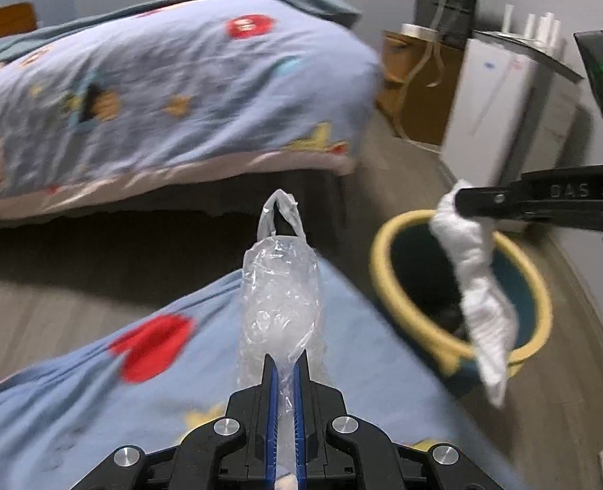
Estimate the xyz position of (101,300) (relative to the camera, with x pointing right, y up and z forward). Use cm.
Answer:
(-43.6, -10.9, 60.1)

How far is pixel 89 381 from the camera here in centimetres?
24.1

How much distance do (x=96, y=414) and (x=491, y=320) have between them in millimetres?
333

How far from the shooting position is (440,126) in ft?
4.438

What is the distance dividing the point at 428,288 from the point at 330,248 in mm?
222

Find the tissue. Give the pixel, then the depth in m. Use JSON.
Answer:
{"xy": [479, 294], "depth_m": 0.180}

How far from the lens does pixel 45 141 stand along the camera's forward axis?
1.546ft

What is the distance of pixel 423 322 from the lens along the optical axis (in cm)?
30.5

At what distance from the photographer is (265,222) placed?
0.599 feet

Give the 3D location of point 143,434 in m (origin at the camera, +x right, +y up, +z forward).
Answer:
(-0.139, -0.163, 0.223)

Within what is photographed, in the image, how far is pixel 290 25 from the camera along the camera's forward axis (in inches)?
16.87

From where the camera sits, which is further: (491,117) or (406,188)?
(406,188)

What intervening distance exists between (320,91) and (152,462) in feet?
1.363

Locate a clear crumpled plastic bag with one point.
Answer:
[279, 294]

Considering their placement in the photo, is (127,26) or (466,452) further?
(127,26)

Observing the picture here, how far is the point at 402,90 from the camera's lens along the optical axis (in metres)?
1.274

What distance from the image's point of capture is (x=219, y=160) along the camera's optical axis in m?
0.438

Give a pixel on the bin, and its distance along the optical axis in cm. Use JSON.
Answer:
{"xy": [392, 247], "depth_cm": 42.1}

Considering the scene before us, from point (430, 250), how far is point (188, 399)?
0.408 m

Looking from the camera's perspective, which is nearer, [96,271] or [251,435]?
[251,435]
